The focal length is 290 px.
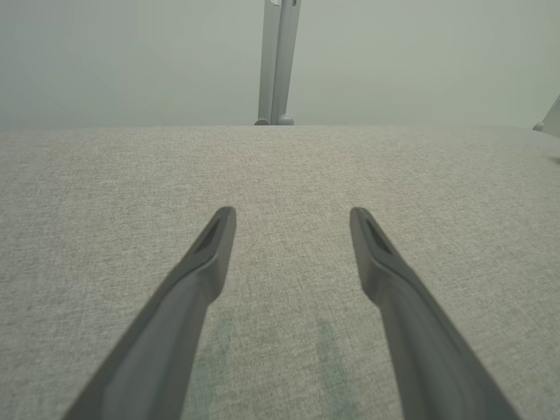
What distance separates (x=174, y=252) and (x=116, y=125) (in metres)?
0.528

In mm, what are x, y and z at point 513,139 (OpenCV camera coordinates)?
(339, -103, 397)

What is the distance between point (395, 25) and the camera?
1.985 feet

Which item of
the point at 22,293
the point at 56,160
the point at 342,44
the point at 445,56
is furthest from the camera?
the point at 445,56

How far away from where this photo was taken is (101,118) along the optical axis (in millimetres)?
551

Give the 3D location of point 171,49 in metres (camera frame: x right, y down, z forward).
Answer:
(-0.199, -0.297, 0.511)

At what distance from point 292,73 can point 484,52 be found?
52.9 cm

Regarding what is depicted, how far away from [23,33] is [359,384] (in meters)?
0.651

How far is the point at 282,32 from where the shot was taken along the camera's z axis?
1.819 feet

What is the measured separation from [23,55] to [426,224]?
0.645 metres

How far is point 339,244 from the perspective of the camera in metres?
0.179

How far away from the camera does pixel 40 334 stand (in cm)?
12.0

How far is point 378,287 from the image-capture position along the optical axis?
8.0 centimetres

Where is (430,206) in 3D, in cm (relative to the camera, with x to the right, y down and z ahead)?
(11.8, -0.3, 22.1)

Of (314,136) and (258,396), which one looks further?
(314,136)

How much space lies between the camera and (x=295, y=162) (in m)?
0.254

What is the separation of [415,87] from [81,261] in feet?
2.660

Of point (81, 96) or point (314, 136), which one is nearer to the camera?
point (314, 136)

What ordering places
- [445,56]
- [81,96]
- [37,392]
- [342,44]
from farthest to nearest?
[445,56]
[342,44]
[81,96]
[37,392]

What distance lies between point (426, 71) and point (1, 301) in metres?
0.857

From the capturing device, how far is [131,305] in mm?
135

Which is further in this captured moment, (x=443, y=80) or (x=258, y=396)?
(x=443, y=80)

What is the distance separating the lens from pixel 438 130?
0.383 metres
